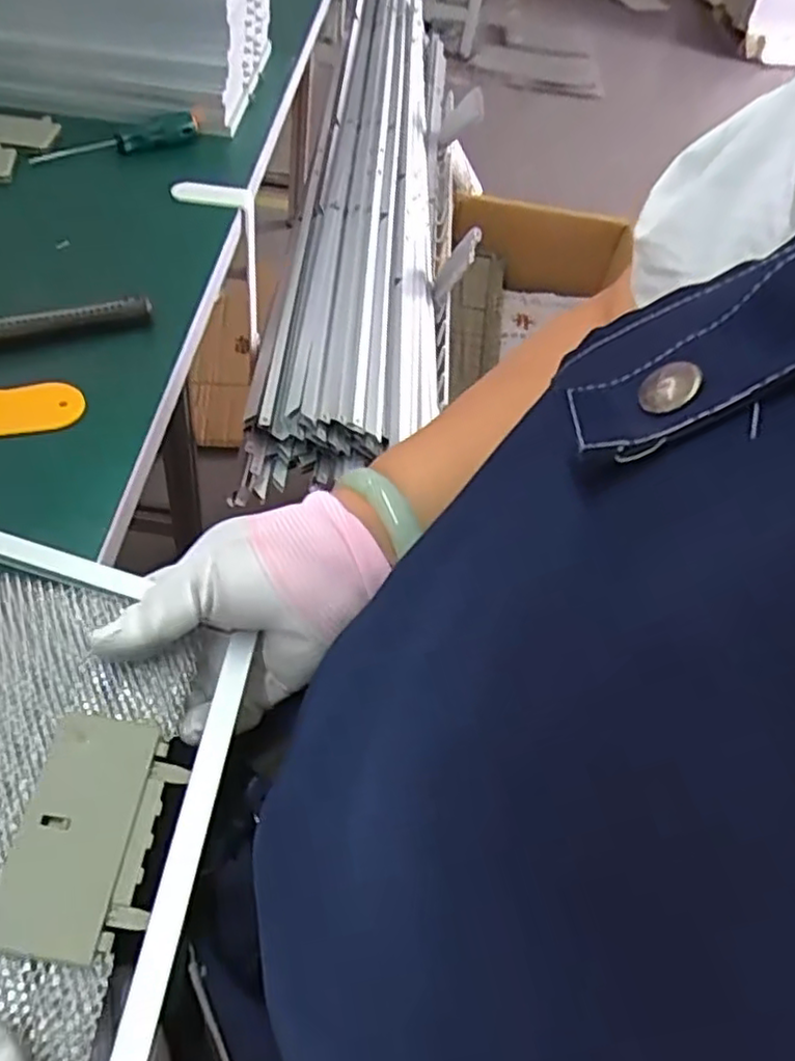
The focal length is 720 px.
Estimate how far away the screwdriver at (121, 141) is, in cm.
60.3
